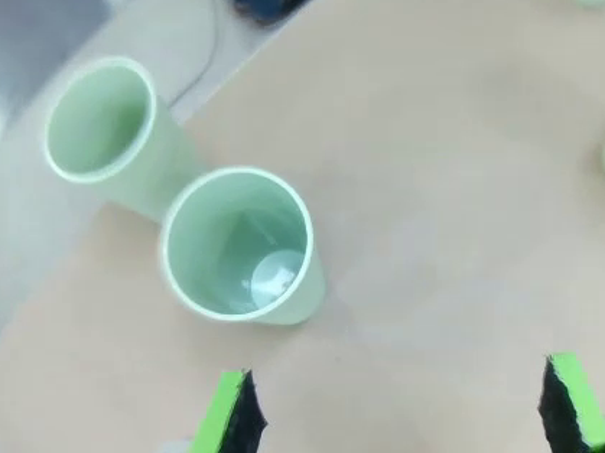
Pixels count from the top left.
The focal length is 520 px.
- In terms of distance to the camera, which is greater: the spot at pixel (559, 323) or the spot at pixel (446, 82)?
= spot at pixel (446, 82)
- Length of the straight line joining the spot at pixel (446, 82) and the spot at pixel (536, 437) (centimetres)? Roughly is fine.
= 34
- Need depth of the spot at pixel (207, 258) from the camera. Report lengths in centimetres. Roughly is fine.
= 36
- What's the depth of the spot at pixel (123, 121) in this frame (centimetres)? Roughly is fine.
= 39
